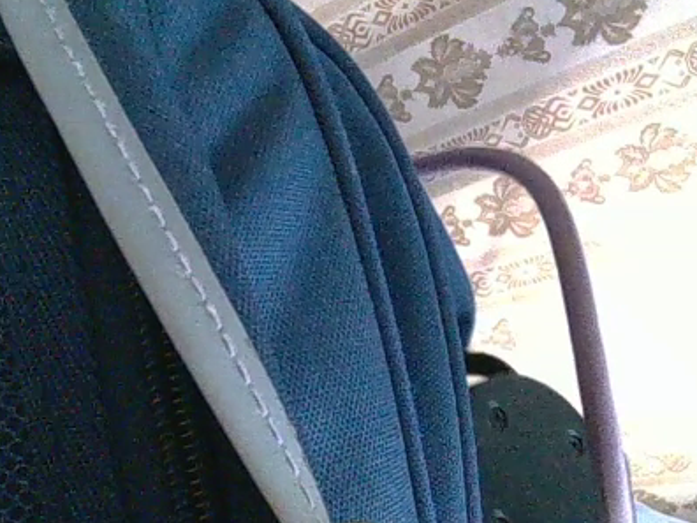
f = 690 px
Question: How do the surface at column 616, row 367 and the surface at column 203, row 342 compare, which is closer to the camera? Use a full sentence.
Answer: In the depth comparison of the surface at column 616, row 367 and the surface at column 203, row 342, the closer one is the surface at column 203, row 342.

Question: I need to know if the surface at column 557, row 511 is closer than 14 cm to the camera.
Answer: no

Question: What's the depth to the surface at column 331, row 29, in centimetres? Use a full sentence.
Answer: The z-distance from the camera to the surface at column 331, row 29 is 64.1 cm.

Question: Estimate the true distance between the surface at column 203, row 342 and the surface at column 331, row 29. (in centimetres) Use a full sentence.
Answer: The surface at column 203, row 342 and the surface at column 331, row 29 sit about 60.4 cm from each other.

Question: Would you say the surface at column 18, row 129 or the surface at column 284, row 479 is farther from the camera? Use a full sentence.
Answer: Between the surface at column 18, row 129 and the surface at column 284, row 479, the greater distance from the camera belongs to the surface at column 18, row 129.

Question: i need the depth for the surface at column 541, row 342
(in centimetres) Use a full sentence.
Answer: The estimated depth of the surface at column 541, row 342 from the camera is 73.4 cm.

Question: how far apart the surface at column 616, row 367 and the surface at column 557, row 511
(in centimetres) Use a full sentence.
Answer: The direct distance between the surface at column 616, row 367 and the surface at column 557, row 511 works out to 59.0 cm.

